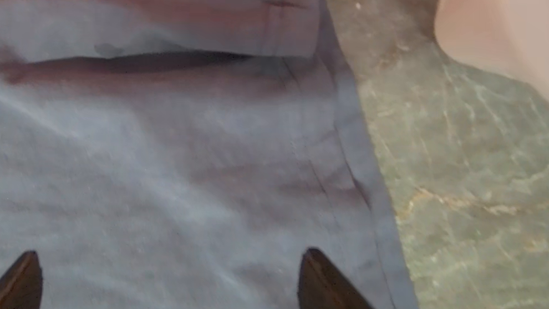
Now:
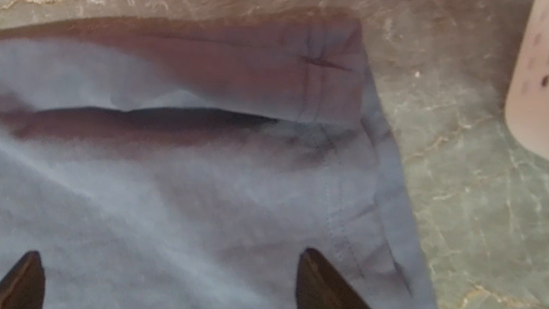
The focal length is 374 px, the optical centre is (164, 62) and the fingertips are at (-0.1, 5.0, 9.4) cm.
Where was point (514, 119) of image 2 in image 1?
[444, 35]
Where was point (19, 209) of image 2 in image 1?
[15, 152]
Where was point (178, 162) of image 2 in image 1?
[154, 94]
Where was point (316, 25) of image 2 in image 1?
out of view
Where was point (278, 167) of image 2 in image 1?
[245, 96]
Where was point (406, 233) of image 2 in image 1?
[364, 154]
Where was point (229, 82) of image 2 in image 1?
[198, 24]
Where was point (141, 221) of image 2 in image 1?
[123, 154]
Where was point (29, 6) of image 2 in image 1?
out of view
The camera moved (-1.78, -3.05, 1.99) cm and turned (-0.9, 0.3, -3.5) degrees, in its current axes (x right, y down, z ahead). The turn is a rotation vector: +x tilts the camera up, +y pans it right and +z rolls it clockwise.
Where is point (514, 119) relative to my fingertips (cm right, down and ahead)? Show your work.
In image 1: (444, 35)
Lens distortion: small
Corrected for the turn = (444, 35) rotated by (0.9, -0.3, 3.5) degrees = (443, 46)
Parallax in y = 46 - 119 = -73 px
Pixels from centre = 46 - 62 = -16 px
Depth = (focal length * move down - pixels from centre * move ahead) / parallax = (374 * (-3.05) - (-16) * 1.99) / (-73) = (-1140.7 - (-31.84)) / (-73) = -1108.86 / (-73) = 15.2 cm
Right of the camera = (x - centre x) * depth / focal length = (514 - 164) * 15.2 / 374 = 14.2 cm
Down from the camera = (y - centre y) * depth / focal length = (119 - 62) * 15.2 / 374 = 2.3 cm
From the fingertips = (right, down, depth) - fingertips = (14.2, 2.3, 15.2) - (-0.1, 5.0, 9.4) = (14.3, -2.7, 5.8) cm
Is that point where the fingertips would close? no
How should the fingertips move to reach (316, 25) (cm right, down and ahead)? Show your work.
In image 1: out of view, so can't triangulate
Estimated depth: about 18.7 cm
Right of the camera = (x - centre x) * depth / focal length = (316 - 164) * 18.7 / 374 = 7.6 cm
Down from the camera = (y - centre y) * depth / focal length = (25 - 62) * 18.7 / 374 = -1.8 cm
From the fingertips = (right, down, depth) - fingertips = (7.6, -1.8, 18.7) - (-0.1, 5.0, 9.4) = (7.7, -6.8, 9.3) cm
Is that point where the fingertips would close? no
